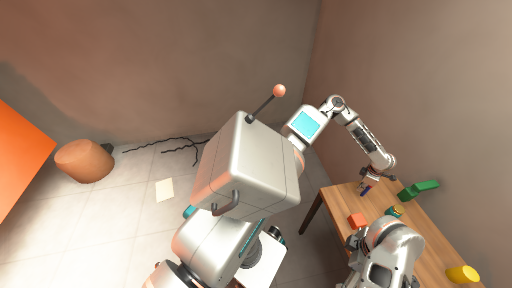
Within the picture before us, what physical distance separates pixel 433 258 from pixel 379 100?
0.892m

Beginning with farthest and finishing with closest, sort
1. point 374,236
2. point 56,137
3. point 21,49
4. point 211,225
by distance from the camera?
point 56,137
point 21,49
point 211,225
point 374,236

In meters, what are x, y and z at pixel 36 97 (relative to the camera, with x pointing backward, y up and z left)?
(-1.802, 0.462, 2.182)

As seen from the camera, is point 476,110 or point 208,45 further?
point 208,45

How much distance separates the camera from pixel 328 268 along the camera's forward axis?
59.15 inches

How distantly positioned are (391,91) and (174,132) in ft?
7.775

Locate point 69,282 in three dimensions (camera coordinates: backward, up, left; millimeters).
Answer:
(-1477, -1128, 1519)

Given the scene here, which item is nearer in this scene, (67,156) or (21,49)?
(21,49)

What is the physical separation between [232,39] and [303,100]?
1.173 m

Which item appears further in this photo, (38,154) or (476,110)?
(38,154)

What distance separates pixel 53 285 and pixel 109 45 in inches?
80.61

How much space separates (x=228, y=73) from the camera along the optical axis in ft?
6.555

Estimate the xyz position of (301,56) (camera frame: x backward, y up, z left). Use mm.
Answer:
(-2014, 972, -506)

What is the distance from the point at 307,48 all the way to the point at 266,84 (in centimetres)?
58.0

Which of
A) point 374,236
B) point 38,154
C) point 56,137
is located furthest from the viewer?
point 56,137

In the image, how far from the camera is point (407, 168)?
1080mm

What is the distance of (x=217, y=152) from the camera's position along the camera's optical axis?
36.7 centimetres

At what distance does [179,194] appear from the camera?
77.37 inches

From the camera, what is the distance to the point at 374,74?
1.209 meters

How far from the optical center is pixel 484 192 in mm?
752

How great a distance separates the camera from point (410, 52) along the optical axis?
0.957 meters

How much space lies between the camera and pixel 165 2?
1461 mm

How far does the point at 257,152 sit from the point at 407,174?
1181mm
